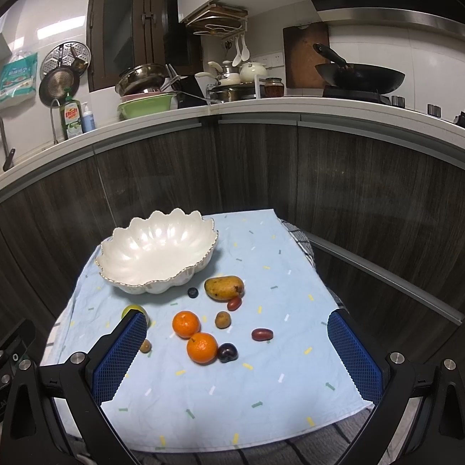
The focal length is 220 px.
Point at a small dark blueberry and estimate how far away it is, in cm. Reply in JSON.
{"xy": [192, 293], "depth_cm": 40.4}
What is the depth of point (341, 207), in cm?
50.4
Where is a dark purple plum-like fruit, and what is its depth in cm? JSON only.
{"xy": [227, 352], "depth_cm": 28.5}
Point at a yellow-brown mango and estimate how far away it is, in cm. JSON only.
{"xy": [223, 288], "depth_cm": 37.9}
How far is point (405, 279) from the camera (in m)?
0.42
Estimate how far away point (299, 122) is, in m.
0.48
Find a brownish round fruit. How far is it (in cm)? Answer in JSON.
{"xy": [223, 319], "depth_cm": 33.8}
